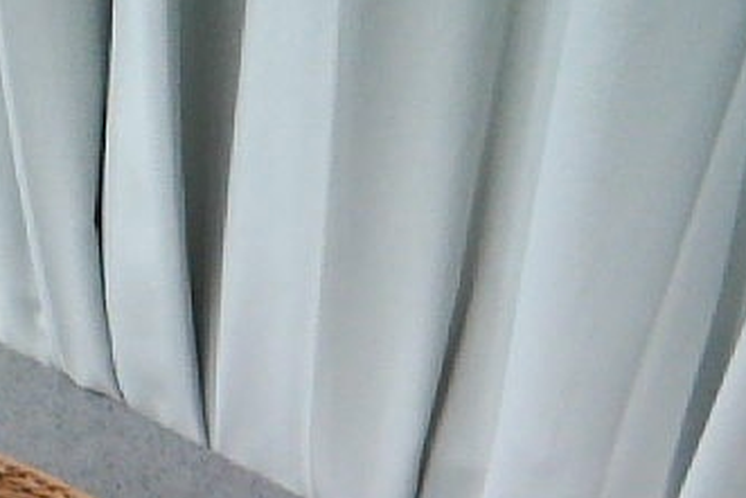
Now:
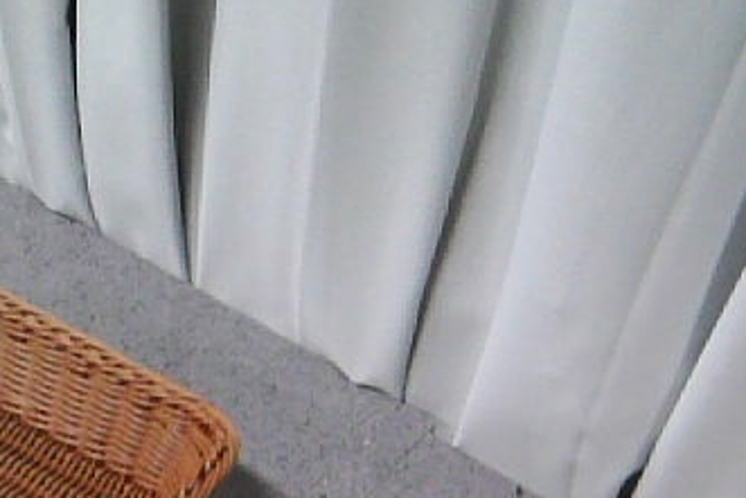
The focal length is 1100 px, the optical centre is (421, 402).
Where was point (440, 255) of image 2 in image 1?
[435, 413]
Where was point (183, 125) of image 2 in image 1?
[198, 306]
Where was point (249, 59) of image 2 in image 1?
[253, 249]
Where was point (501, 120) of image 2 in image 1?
[481, 292]
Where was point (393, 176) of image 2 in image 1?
[387, 346]
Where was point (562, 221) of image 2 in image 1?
[538, 382]
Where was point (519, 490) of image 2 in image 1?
out of view
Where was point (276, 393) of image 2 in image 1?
out of view
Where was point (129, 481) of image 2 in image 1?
out of view
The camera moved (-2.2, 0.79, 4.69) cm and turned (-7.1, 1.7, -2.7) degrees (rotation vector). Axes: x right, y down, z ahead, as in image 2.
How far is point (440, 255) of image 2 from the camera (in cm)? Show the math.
In image 1: (435, 413)
Lens distortion: small
Corrected for the turn = (435, 413) rotated by (7.1, -1.7, 2.7) degrees = (405, 276)
Shift in x = 405 − 440 = -35 px
Pixels from centre = 405 − 421 = -16 px
Depth = (focal length × move right − pixels from centre × move ahead) / shift = (1100 × (-2.2) − (-16) × 4.69) / (-35) = (-2420 − (-75.04)) / (-35) = -2344.96 / (-35) = 67.0 cm
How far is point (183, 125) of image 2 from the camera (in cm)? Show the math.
In image 1: (198, 306)
Lens distortion: small
Corrected for the turn = (198, 306) rotated by (7.1, -1.7, 2.7) degrees = (167, 154)
Shift in y = 154 − 125 = 29 px
Pixels from centre = 154 − 402 = -248 px
Depth = (focal length × move down − pixels from centre × move ahead) / shift = (1100 × 0.79 − (-248) × 4.69) / 29 = (869 − (-1163.12)) / 29 = 2032.12 / 29 = 70.1 cm
